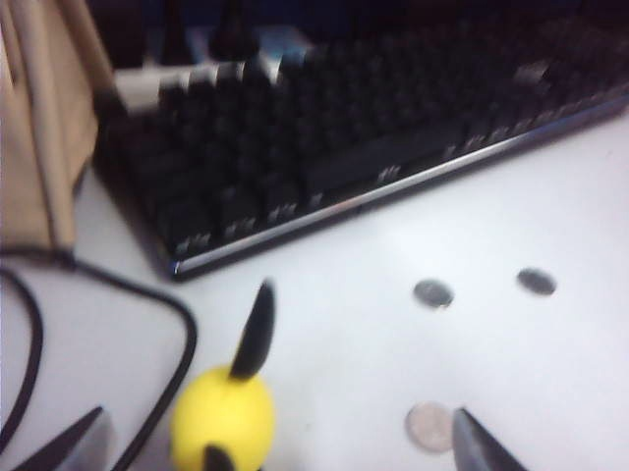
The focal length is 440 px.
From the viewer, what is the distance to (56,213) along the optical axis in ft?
0.670

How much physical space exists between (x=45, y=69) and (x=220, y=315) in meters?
0.128

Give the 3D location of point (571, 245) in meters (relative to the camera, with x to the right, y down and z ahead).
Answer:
(0.140, 0.005, 0.252)

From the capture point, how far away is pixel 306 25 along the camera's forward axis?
39.0cm

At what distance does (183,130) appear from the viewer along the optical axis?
0.791 feet

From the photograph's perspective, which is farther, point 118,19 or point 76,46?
point 118,19

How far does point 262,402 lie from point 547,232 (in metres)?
0.205

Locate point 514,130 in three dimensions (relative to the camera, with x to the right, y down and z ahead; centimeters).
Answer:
(12.7, -7.0, 29.8)

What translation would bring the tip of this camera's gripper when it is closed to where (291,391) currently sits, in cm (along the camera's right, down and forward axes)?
(-0.3, 2.1, 7.7)

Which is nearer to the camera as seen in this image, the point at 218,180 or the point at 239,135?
the point at 218,180

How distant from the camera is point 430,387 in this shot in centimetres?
17.8

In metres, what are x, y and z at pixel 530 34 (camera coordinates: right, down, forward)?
(0.178, -0.174, 0.385)

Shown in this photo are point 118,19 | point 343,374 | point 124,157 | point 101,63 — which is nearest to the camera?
point 343,374

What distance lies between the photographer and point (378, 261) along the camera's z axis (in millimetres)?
230

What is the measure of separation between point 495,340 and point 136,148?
0.642 ft

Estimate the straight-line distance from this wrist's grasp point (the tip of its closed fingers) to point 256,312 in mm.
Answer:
30

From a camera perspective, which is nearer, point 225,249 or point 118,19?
point 225,249

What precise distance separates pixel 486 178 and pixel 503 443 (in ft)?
0.599

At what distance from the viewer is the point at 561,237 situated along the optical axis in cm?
25.6

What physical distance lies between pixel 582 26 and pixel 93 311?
45.7 centimetres

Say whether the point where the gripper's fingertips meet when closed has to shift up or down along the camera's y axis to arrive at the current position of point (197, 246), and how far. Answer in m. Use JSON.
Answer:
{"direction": "up", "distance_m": 0.033}

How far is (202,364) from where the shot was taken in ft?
0.581

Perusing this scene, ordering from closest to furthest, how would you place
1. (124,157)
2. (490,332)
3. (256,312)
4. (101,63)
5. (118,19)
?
(256,312) → (490,332) → (124,157) → (101,63) → (118,19)

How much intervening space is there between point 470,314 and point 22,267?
209 millimetres

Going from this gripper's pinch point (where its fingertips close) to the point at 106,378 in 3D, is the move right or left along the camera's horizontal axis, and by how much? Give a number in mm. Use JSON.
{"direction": "left", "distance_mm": 72}

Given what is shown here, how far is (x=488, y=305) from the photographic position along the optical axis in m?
0.212

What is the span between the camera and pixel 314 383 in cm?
17.5
